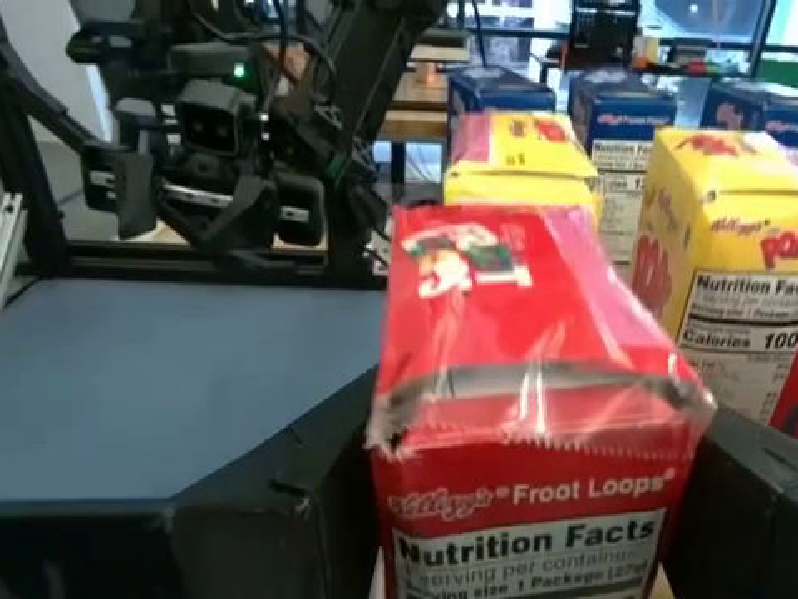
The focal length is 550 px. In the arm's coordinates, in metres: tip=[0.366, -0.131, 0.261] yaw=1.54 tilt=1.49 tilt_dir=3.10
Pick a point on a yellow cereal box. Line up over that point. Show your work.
Yellow cereal box: pixel (747, 218)
Spot straight below the gripper: (521, 388)
Gap right in the picture ~ 0.060 m
Gap up in the picture ~ 0.046 m
Picture right, in the arm's axes = (cos(yaw), sin(yaw)) = (cos(1.54), sin(1.54)) = (0.031, 1.000)
Picture up, in the arm's axes = (-sin(yaw), cos(yaw)) = (-1.000, 0.031)
Move = gap right * picture right + gap up * picture up = 0.060 * (0.031, 1.000) + 0.046 * (-1.000, 0.031) = (-0.044, 0.061) m
New position = tip + move = (0.366, -0.131) + (-0.044, 0.061) = (0.322, -0.070) m
Length of the move = sqrt((-0.044)**2 + 0.061**2) = 0.075 m
Already lined up (within 0.02 m)? 0.075 >= 0.02, so no
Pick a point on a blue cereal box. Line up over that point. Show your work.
Blue cereal box: pixel (747, 105)
Spot straight below the gripper: (521, 388)
Gap right in the picture ~ 0.134 m
Gap up in the picture ~ 0.215 m
Picture right, in the arm's axes = (cos(yaw), sin(yaw)) = (cos(1.54), sin(1.54)) = (0.031, 1.000)
Picture up, in the arm's axes = (-sin(yaw), cos(yaw)) = (-1.000, 0.031)
Move = gap right * picture right + gap up * picture up = 0.134 * (0.031, 1.000) + 0.215 * (-1.000, 0.031) = (-0.211, 0.141) m
New position = tip + move = (0.366, -0.131) + (-0.211, 0.141) = (0.155, 0.010) m
Length of the move = sqrt((-0.211)**2 + 0.141**2) = 0.254 m
Already lined up (within 0.02 m)? 0.254 >= 0.02, so no
